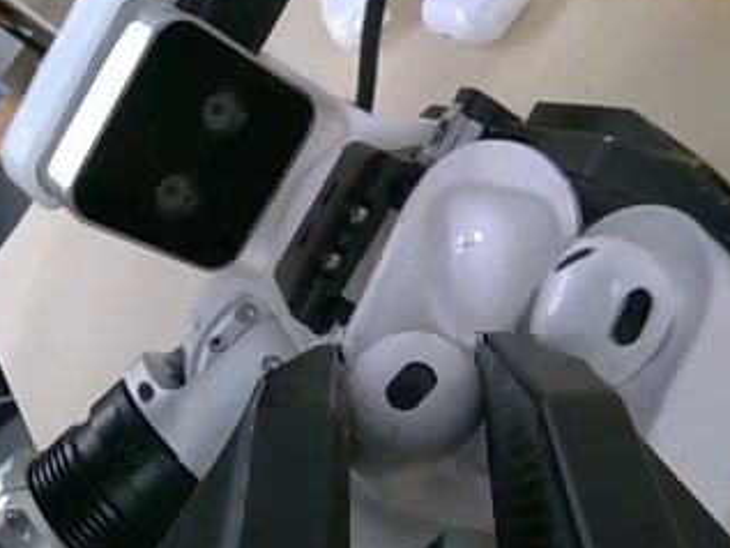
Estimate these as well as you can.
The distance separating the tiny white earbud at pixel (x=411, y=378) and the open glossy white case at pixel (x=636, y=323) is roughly 3.2 cm.
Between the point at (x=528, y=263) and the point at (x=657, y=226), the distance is 2.2 cm.
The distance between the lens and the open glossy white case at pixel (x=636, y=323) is 11.2 cm.
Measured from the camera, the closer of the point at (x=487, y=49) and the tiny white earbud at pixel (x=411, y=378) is the tiny white earbud at pixel (x=411, y=378).
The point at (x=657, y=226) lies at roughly 12.3 cm from the camera.
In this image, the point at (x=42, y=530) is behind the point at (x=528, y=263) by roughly 13.9 cm.
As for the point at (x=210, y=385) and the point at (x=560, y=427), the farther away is the point at (x=210, y=385).
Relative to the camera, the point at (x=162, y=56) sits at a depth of 15.8 cm.
